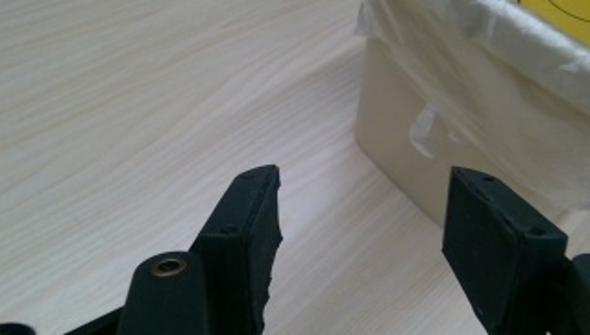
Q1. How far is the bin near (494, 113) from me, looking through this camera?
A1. I'd say 16.8 cm.

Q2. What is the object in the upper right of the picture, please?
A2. It is a beige, box-like container with a clear liner folded over its rim.

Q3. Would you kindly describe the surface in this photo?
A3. It is a pale surface with a light wood-grain pattern.

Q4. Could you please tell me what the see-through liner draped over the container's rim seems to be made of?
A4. Thin, clear plastic

